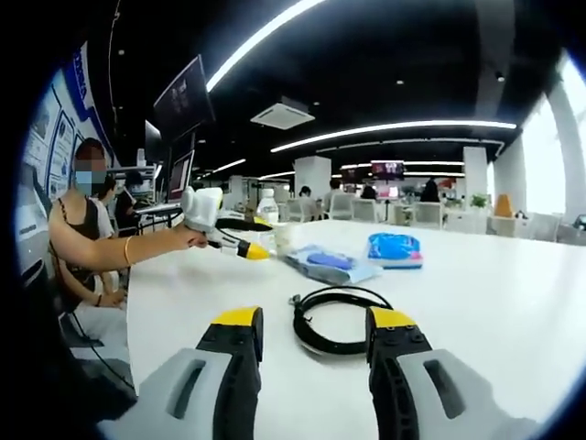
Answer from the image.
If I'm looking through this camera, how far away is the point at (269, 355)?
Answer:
around 16.1 cm
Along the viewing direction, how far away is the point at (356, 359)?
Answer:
around 15.4 cm
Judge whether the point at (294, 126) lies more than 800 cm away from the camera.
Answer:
no
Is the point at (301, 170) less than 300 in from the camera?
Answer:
yes
